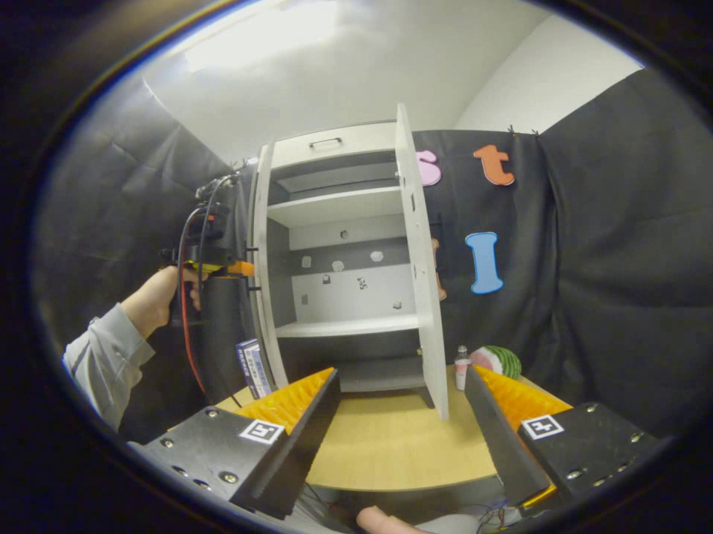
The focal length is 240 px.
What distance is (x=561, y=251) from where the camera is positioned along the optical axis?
0.795m

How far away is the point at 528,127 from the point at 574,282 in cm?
114.7

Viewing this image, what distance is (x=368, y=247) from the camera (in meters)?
0.950

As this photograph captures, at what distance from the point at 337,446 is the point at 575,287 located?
1142 millimetres

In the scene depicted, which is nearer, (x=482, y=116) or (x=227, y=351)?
(x=227, y=351)

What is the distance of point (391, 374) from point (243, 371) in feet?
1.885

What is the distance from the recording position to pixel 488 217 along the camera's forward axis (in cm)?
92.4

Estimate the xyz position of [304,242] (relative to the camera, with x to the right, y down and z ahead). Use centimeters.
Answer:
(-22.0, -11.8, 98.6)

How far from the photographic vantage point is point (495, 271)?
2.984ft

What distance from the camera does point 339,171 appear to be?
842mm

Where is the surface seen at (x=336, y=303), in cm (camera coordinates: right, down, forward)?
(-8.2, 16.6, 94.7)

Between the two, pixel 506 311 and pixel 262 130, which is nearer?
pixel 506 311

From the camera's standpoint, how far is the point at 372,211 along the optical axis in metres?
0.867

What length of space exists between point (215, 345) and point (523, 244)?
1.388m

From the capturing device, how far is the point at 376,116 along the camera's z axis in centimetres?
204.5

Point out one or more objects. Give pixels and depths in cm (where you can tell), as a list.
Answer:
- small bottle (461, 367)
- wooden tabletop (384, 445): 43.1 cm
- melon-like ball (497, 361): 63.9 cm

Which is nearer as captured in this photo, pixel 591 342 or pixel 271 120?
pixel 591 342

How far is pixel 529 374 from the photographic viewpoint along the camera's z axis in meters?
0.886
